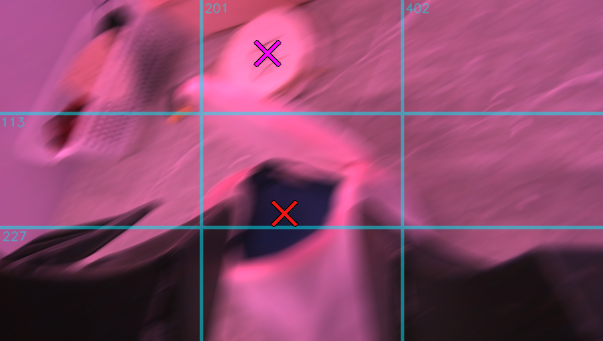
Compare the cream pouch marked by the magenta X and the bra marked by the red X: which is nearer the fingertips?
bra

